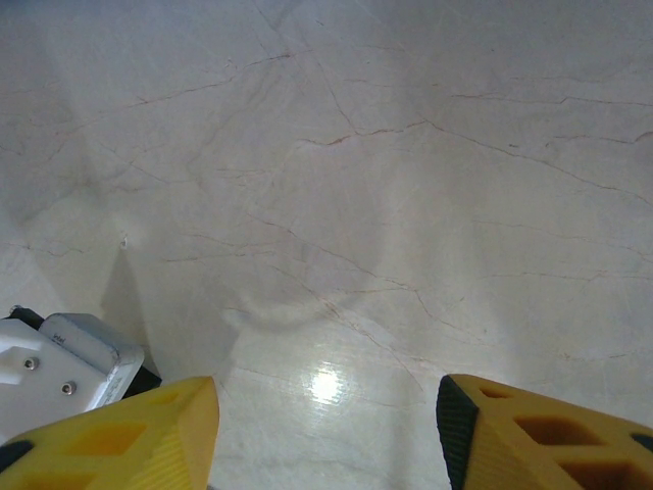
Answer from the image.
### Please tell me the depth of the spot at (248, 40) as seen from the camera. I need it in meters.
0.22 meters

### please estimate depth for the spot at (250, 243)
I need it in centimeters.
24 centimeters

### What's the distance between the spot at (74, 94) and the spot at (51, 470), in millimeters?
273 millimeters

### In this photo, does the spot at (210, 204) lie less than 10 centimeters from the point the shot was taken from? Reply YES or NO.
NO

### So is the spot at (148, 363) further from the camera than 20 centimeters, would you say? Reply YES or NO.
YES

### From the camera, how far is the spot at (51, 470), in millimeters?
57 millimeters

